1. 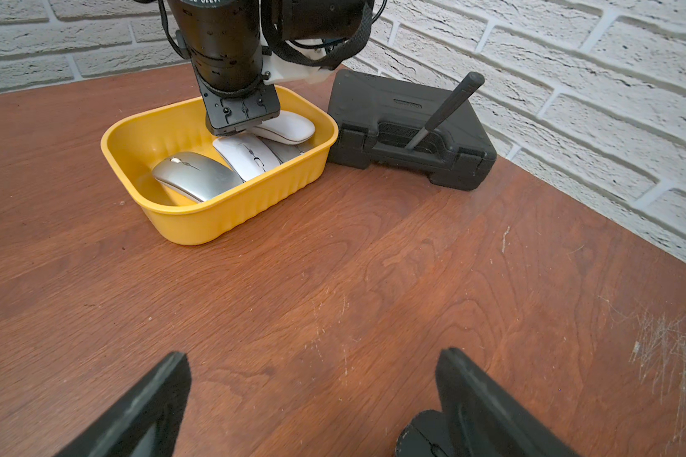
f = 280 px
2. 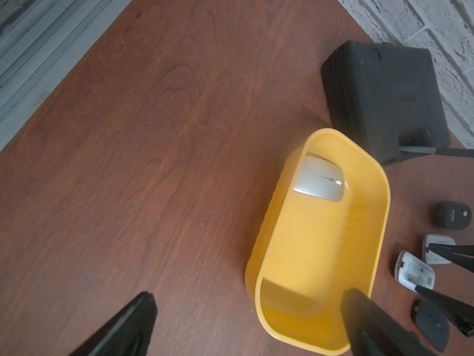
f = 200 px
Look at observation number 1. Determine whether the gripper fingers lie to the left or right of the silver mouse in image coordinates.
Right
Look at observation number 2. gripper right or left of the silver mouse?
Left
